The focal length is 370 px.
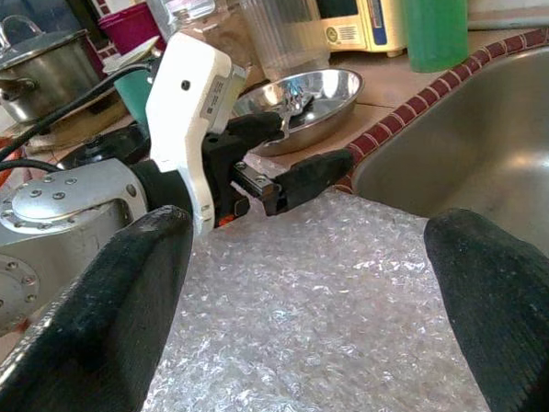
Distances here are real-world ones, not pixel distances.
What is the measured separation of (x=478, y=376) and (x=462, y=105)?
364 mm

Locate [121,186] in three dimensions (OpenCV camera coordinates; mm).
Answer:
(-80, -10, 193)

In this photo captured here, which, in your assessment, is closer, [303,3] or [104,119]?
[303,3]

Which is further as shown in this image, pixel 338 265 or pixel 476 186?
pixel 476 186

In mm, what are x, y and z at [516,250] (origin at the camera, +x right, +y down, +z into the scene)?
(47, 9, 71)

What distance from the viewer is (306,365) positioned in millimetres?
152

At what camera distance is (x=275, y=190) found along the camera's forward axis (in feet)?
0.750

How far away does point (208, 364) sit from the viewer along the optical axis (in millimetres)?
171

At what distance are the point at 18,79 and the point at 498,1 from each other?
2.259ft

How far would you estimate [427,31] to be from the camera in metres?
0.365

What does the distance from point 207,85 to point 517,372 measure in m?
0.175

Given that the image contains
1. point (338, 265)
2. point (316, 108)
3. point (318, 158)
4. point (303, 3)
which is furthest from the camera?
point (303, 3)

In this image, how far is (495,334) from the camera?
2.78 inches

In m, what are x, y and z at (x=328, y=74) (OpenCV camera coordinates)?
(0.059, -0.143, 0.396)

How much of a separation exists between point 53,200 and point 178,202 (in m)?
0.062

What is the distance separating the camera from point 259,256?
217 mm

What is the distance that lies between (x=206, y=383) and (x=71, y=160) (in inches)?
17.59

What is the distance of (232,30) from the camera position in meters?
0.472

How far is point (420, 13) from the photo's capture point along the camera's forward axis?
0.359 meters

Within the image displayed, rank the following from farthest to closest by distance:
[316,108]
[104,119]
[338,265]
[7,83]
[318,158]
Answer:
[104,119] > [7,83] > [316,108] > [318,158] > [338,265]

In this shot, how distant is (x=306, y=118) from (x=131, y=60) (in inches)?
13.05

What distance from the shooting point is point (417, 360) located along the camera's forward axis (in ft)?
0.447
